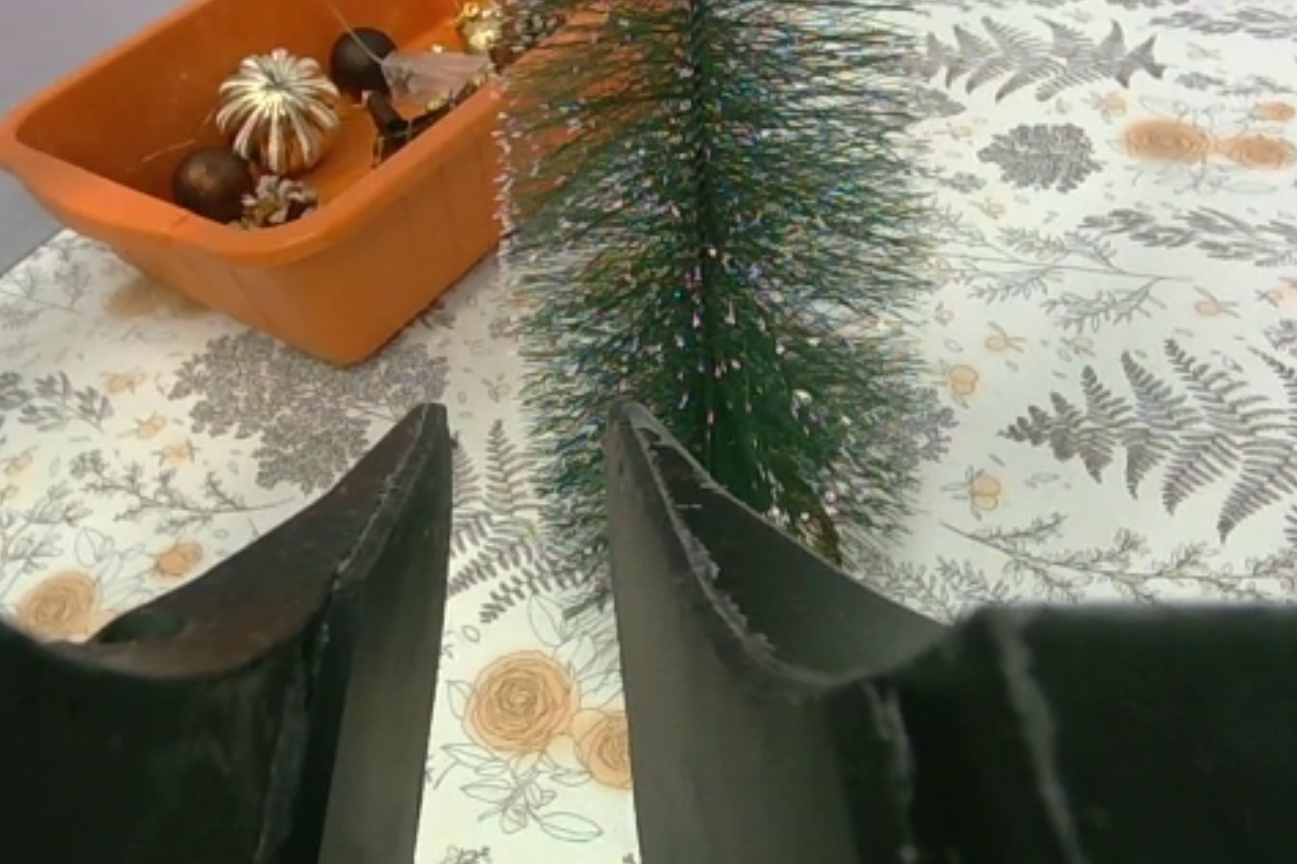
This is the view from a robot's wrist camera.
To get to the gold ornament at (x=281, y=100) in this view, which way must the tree slide, left or right? -> left
Taking the orange tray at (x=335, y=283) as reference, does the tree lie to the right or left of it in the picture? -> right
width of the gold ornament less than 3 cm? Answer yes or no. -> No
Seen from the camera, does the gold ornament have to move closer or farther to get over to the tree? -> closer
Seen from the camera, does the tree have to move closer or farther to get over to the orange tray at (x=335, y=283)? -> farther
